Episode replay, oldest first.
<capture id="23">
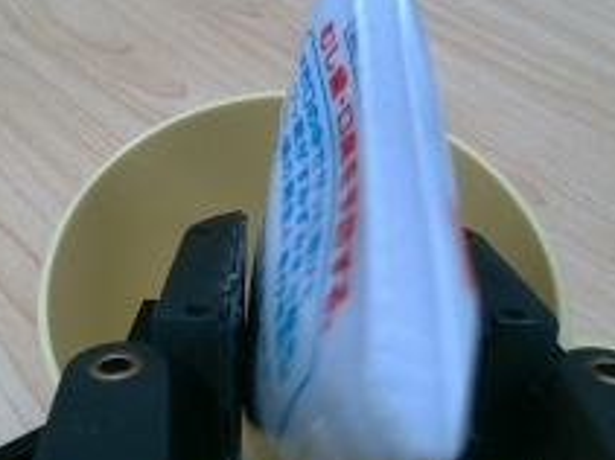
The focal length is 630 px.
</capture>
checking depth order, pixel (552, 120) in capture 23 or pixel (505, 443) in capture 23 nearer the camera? pixel (505, 443) in capture 23
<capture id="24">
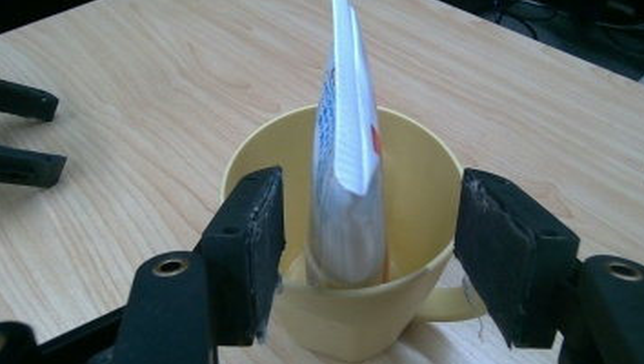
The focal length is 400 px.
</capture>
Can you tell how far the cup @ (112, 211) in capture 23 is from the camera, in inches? 4.8
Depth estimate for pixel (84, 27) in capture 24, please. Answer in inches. 16.2
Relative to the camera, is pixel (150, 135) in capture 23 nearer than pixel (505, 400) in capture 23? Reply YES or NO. NO
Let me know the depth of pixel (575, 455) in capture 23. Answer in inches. 2.6
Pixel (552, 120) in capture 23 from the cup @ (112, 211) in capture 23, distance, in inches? 8.4
